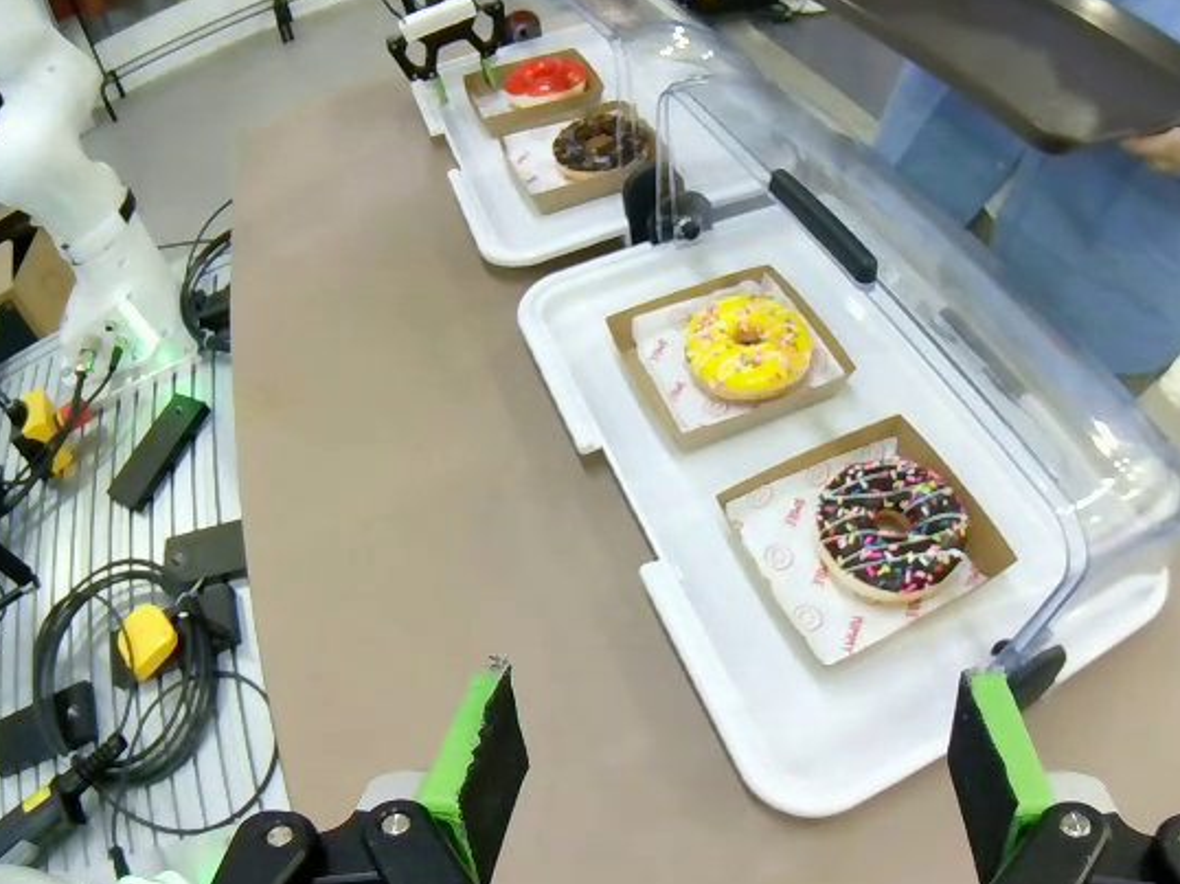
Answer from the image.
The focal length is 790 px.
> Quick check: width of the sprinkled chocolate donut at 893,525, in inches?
Approximately 3.6 inches.
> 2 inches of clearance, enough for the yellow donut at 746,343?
No.
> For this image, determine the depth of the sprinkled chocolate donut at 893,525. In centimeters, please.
Approximately 45.8 centimeters.
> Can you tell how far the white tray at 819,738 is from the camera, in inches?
Approximately 16.5 inches.
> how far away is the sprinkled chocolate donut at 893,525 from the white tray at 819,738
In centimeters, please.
Approximately 13.2 centimeters.
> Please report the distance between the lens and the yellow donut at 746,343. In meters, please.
Approximately 0.565 meters.
